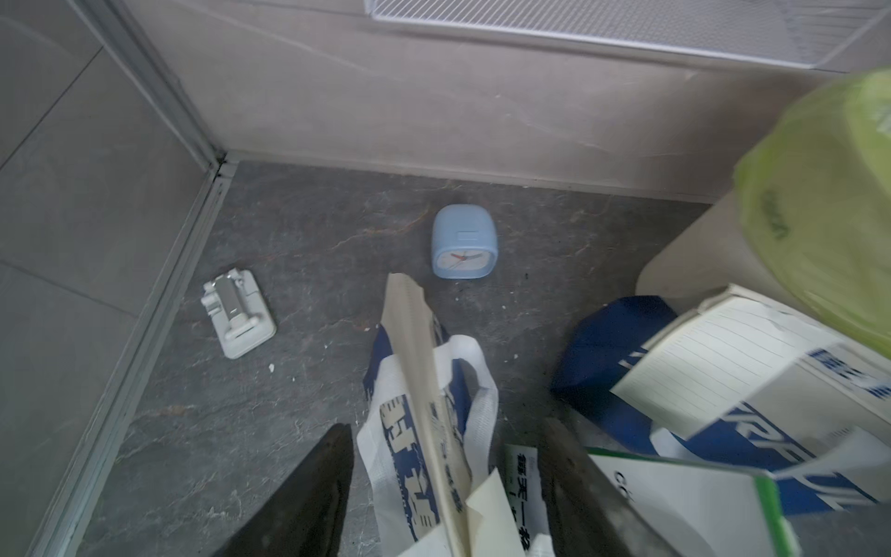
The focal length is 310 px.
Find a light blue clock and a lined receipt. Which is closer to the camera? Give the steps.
Light blue clock: pixel (465, 240), depth ≈ 41.6 cm
Lined receipt: pixel (734, 346), depth ≈ 23.2 cm
Compare the depths: 23.2 < 41.6
Answer: lined receipt
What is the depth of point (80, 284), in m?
0.393
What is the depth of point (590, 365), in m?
0.349
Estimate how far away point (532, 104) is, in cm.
48.1
